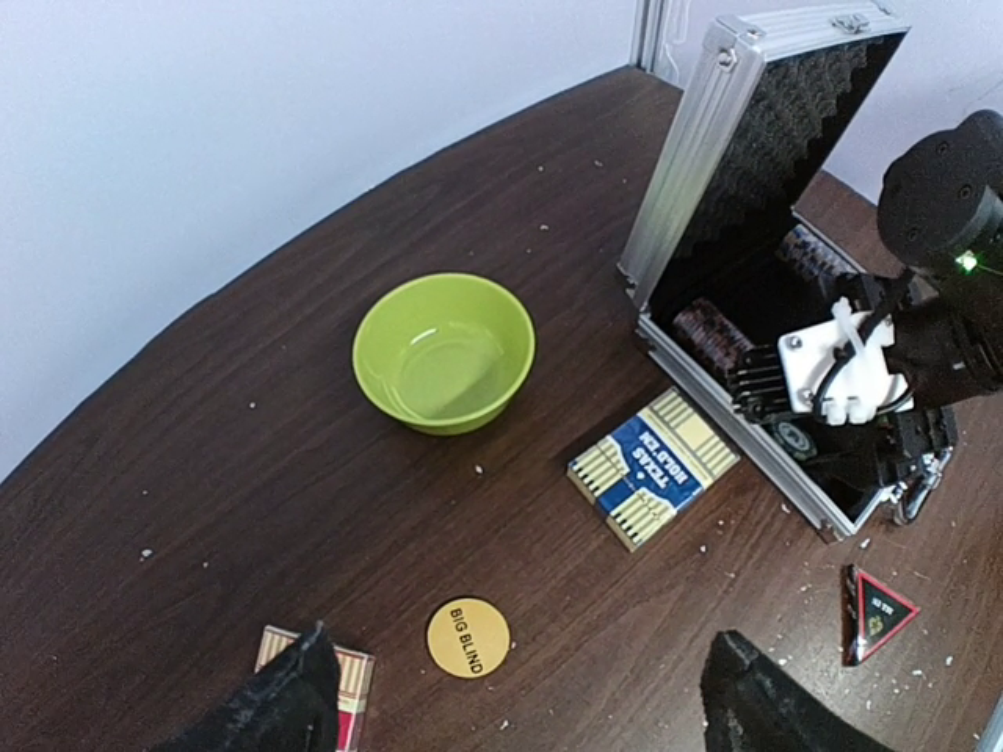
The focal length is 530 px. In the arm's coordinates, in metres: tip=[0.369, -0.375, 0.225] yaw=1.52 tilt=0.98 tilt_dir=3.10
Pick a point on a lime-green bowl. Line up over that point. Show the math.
Lime-green bowl: pixel (444, 348)
Spot straight below the gripper: (526, 680)
Offset right in the image: about -0.057 m
Offset up in the image: about 0.217 m
Image right, in the arm's axes = (cos(yaw), sin(yaw)) = (cos(1.52), sin(1.52)) = (0.051, 0.999)
Image up, in the arm's axes = (-sin(yaw), cos(yaw)) = (-0.999, 0.051)
Move = offset right * image right + offset up * image up = -0.057 * (0.051, 0.999) + 0.217 * (-0.999, 0.051) = (-0.220, -0.046) m
New position = tip + move = (0.369, -0.375) + (-0.220, -0.046) = (0.149, -0.421) m
Distance to move = sqrt((-0.220)^2 + (-0.046)^2) = 0.225 m
Lined up to begin with (within 0.02 m)? 0.225 >= 0.02, so no
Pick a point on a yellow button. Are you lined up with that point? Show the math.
Yellow button: pixel (467, 630)
Spot straight below the gripper: (526, 680)
Offset right in the image: about -0.035 m
Offset up in the image: about 0.029 m
Image right, in the arm's axes = (cos(yaw), sin(yaw)) = (cos(1.52), sin(1.52)) = (0.051, 0.999)
Image up, in the arm's axes = (-sin(yaw), cos(yaw)) = (-0.999, 0.051)
Move = offset right * image right + offset up * image up = -0.035 * (0.051, 0.999) + 0.029 * (-0.999, 0.051) = (-0.031, -0.033) m
New position = tip + move = (0.369, -0.375) + (-0.031, -0.033) = (0.338, -0.408) m
Distance to move = sqrt((-0.031)^2 + (-0.033)^2) = 0.045 m
Lined up (within 0.02 m)? 0.045 >= 0.02, so no
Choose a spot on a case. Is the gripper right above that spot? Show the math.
Case: pixel (781, 82)
Spot straight below the gripper: (526, 680)
Offset right in the image: about 0.140 m
Offset up in the image: about 0.256 m
Image right, in the arm's axes = (cos(yaw), sin(yaw)) = (cos(1.52), sin(1.52)) = (0.051, 0.999)
Image up, in the arm's axes = (-sin(yaw), cos(yaw)) = (-0.999, 0.051)
Move = offset right * image right + offset up * image up = 0.140 * (0.051, 0.999) + 0.256 * (-0.999, 0.051) = (-0.249, 0.153) m
New position = tip + move = (0.369, -0.375) + (-0.249, 0.153) = (0.120, -0.222) m
Distance to move = sqrt((-0.249)^2 + 0.153^2) = 0.292 m
Lined up (within 0.02 m)? 0.292 >= 0.02, so no
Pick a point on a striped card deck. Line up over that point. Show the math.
Striped card deck: pixel (663, 458)
Spot straight below the gripper: (526, 680)
Offset right in the image: about 0.085 m
Offset up in the image: about 0.129 m
Image right, in the arm's axes = (cos(yaw), sin(yaw)) = (cos(1.52), sin(1.52)) = (0.051, 0.999)
Image up, in the arm's axes = (-sin(yaw), cos(yaw)) = (-0.999, 0.051)
Move = offset right * image right + offset up * image up = 0.085 * (0.051, 0.999) + 0.129 * (-0.999, 0.051) = (-0.125, 0.091) m
New position = tip + move = (0.369, -0.375) + (-0.125, 0.091) = (0.244, -0.284) m
Distance to move = sqrt((-0.125)^2 + 0.091^2) = 0.155 m
Lined up to begin with (within 0.02 m)? 0.155 >= 0.02, so no
